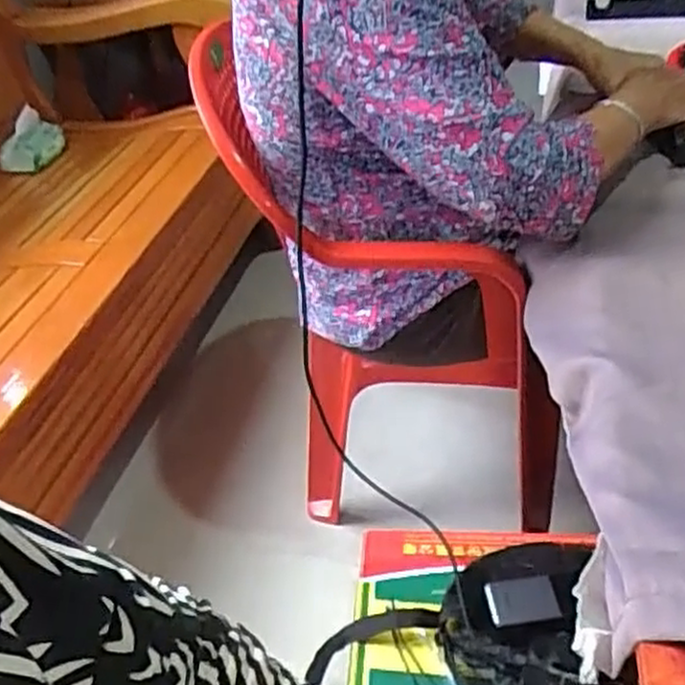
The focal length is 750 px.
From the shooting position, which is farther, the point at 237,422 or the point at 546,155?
the point at 237,422

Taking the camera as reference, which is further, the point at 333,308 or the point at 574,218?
the point at 333,308

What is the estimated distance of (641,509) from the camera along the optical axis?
47.2 centimetres

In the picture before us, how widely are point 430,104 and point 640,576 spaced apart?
1.334 feet

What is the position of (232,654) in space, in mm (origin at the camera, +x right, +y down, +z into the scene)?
(-53, 150, 363)

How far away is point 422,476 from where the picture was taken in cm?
123.4

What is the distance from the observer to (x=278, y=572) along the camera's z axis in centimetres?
116.5

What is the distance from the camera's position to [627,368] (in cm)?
57.6

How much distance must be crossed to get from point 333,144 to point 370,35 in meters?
0.136

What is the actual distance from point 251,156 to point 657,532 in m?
0.575

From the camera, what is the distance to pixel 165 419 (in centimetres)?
185.5

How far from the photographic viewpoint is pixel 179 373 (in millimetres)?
1819

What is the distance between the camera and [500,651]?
2.811 ft

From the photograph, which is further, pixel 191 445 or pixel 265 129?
pixel 191 445

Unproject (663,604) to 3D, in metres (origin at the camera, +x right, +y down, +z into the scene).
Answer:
(0.178, 0.145, 0.418)

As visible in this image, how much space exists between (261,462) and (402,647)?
945 mm

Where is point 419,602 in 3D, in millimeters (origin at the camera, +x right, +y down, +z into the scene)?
(93, 314, 916)

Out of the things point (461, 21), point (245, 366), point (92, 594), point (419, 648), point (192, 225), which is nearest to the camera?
point (92, 594)

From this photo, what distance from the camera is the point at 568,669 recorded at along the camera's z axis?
0.801m

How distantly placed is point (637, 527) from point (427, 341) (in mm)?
446

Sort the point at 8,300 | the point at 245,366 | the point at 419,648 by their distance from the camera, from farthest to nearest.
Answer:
1. the point at 245,366
2. the point at 8,300
3. the point at 419,648

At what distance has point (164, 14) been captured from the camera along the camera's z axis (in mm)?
1669

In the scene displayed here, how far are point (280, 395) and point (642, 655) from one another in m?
1.346
